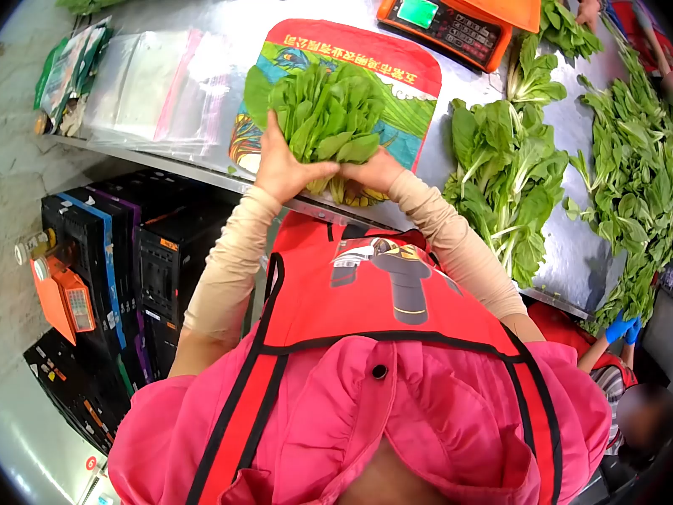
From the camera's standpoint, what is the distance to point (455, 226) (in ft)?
1.001

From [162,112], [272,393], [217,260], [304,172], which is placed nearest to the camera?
[272,393]

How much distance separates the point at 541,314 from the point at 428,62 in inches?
38.46

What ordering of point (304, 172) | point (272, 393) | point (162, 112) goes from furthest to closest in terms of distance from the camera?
point (162, 112) > point (304, 172) > point (272, 393)

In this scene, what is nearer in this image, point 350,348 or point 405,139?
point 350,348

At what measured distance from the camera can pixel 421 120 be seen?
0.392 meters

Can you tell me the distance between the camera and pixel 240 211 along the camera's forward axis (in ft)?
0.993

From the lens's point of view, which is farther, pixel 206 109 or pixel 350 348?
pixel 206 109

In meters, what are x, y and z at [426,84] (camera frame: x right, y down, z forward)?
(0.158, -0.289, 0.361)

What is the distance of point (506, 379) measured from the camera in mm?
143

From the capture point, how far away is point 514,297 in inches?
10.89

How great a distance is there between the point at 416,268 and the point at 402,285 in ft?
0.108

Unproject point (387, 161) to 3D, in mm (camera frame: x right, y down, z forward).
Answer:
(68, -121, 325)

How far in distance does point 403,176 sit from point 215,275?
0.264m

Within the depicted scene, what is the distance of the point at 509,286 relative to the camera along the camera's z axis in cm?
28.8

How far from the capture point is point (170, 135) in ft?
1.329

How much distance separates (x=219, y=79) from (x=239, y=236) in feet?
1.086

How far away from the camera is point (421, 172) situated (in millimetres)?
427

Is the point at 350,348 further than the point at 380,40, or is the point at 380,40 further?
the point at 380,40

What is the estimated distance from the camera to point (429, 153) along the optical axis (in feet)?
1.375

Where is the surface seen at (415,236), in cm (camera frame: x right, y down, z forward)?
(12.9, -2.6, 41.0)

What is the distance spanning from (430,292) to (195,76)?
0.537m

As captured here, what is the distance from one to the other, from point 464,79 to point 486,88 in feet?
0.164
